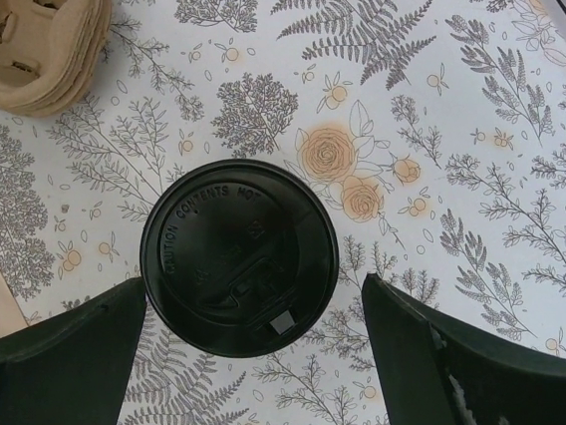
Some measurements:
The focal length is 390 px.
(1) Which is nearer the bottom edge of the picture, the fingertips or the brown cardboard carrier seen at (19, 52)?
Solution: The fingertips.
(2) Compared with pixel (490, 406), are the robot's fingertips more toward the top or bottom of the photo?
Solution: Top.
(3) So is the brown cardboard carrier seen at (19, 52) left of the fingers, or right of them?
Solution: Left.
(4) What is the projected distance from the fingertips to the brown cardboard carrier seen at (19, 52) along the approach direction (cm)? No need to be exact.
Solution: Roughly 18 cm.
